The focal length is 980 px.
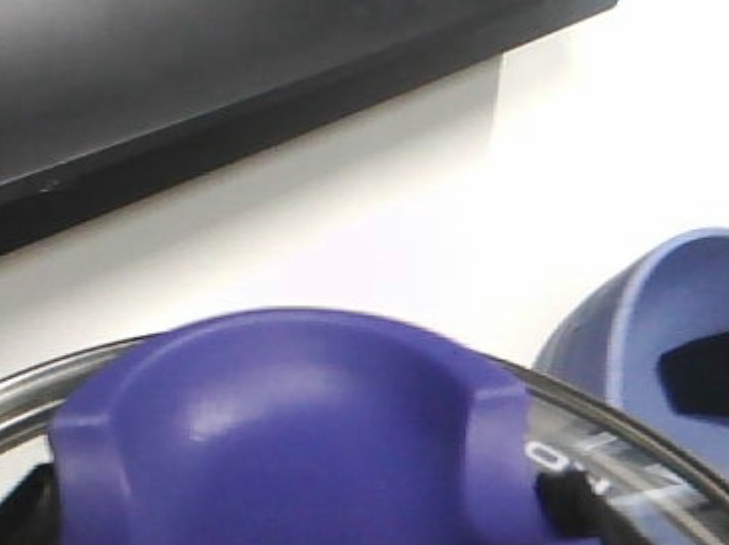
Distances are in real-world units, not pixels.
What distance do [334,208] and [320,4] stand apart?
118 mm

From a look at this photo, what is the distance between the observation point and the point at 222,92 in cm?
32.4

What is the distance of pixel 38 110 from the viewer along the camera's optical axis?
0.284m

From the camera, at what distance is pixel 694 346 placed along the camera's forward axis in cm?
34.2

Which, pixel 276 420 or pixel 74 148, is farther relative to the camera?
pixel 74 148

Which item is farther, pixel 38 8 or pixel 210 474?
pixel 38 8

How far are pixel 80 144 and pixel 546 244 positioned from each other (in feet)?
1.182

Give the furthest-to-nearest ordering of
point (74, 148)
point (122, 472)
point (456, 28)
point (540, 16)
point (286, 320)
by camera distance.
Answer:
1. point (540, 16)
2. point (456, 28)
3. point (74, 148)
4. point (286, 320)
5. point (122, 472)

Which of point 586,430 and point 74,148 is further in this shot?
point 74,148

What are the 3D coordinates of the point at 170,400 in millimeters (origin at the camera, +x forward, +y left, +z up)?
(115, 23, -15)

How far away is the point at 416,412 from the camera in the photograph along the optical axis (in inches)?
4.67

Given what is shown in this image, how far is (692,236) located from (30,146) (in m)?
0.189

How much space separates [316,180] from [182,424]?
340 mm

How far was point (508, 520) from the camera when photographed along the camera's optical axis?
0.353ft

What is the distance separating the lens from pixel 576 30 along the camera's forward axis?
1.872 ft

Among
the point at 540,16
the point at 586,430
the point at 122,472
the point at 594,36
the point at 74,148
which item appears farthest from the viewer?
the point at 594,36

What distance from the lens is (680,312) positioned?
0.331 meters

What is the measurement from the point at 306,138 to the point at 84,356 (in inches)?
11.28

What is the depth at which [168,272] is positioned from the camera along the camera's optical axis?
396mm

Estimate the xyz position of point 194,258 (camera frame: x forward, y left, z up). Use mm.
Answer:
(405, 70, 6)

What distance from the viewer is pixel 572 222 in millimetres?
607

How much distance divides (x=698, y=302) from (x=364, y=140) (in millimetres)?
189

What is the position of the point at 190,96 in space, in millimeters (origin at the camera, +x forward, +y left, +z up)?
(316, 56, 57)
